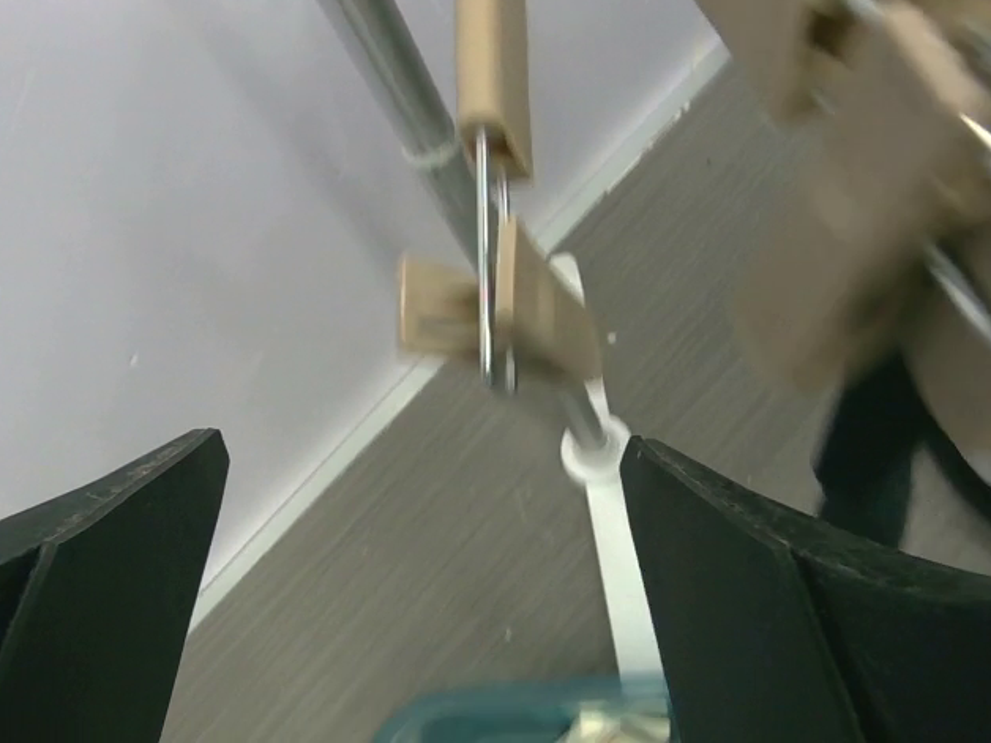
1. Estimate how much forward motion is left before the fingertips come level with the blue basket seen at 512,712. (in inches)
Approximately 1.0 in.
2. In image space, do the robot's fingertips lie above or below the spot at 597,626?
Above.
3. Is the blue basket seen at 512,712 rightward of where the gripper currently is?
Yes.
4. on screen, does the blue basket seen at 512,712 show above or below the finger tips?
Below.
